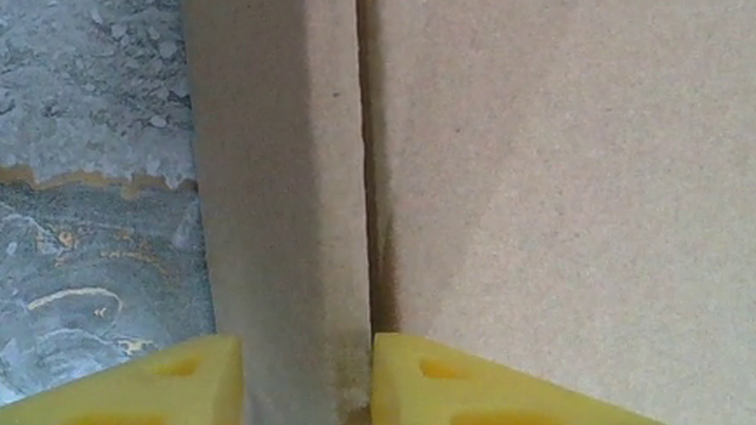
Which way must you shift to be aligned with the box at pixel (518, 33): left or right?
right

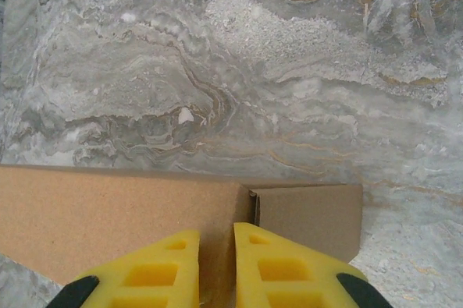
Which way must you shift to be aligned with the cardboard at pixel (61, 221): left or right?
left

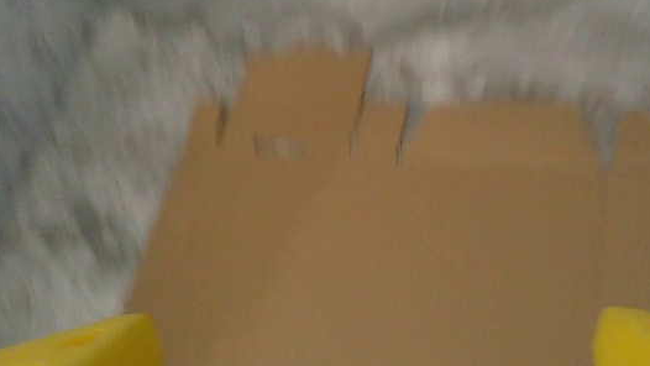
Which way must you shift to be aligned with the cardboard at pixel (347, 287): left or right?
left

